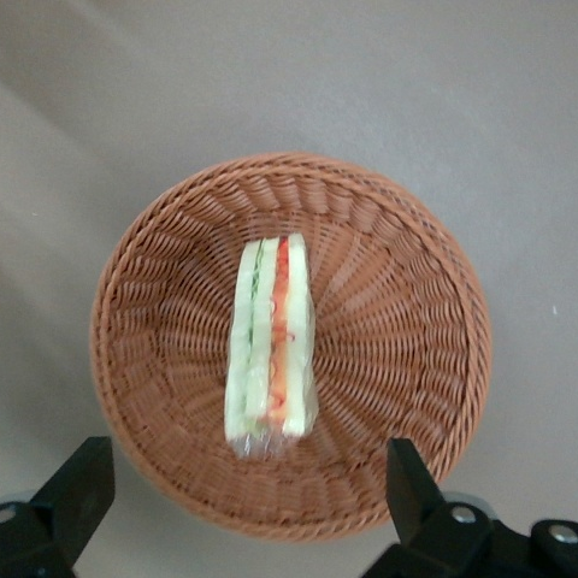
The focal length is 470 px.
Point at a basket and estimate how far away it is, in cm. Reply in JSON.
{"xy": [406, 326], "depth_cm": 36.6}
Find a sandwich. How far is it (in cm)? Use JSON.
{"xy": [271, 354], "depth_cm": 28.9}
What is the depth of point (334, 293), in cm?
36.1
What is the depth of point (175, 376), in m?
0.39
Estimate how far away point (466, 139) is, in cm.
35.1
